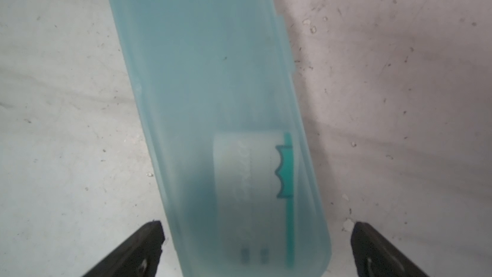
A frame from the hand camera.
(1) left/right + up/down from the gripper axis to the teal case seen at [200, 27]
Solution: 3.1 centimetres left, 8.1 centimetres up
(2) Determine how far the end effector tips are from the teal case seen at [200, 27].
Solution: around 10.1 centimetres
